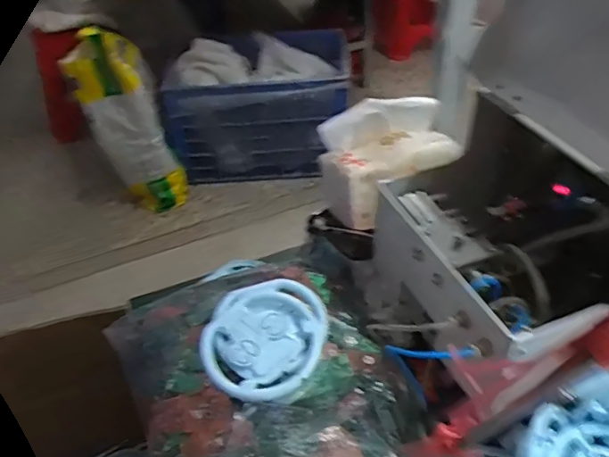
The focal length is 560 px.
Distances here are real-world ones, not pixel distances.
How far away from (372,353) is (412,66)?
2.28 meters

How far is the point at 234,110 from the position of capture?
5.978ft

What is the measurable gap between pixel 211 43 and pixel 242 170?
18.19 inches

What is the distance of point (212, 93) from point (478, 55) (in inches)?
53.83

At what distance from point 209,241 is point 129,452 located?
28.60 inches

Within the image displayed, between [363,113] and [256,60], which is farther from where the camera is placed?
[256,60]

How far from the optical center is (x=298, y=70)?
1900 millimetres

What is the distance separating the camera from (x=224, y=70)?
6.112 feet

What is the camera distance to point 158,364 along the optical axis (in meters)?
0.56

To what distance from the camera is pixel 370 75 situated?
8.457 ft

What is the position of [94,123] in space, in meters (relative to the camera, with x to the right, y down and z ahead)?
(-0.653, -0.326, 1.758)

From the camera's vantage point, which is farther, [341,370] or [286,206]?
[286,206]

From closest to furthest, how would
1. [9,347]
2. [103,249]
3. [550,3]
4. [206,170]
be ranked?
[550,3] < [9,347] < [103,249] < [206,170]

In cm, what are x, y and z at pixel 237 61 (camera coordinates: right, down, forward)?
(-22.4, -56.1, 189.2)

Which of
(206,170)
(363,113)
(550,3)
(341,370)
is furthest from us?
(206,170)

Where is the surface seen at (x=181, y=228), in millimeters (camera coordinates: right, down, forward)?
(-418, -2, 1915)

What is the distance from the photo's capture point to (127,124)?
5.721ft

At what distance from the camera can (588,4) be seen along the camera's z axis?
0.41 meters

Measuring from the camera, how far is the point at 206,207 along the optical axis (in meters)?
1.99

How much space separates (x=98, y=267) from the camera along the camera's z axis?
5.984 feet

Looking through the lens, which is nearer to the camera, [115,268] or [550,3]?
[550,3]

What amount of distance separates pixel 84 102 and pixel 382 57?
4.582 ft

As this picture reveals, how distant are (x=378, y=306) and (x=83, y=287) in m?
1.43
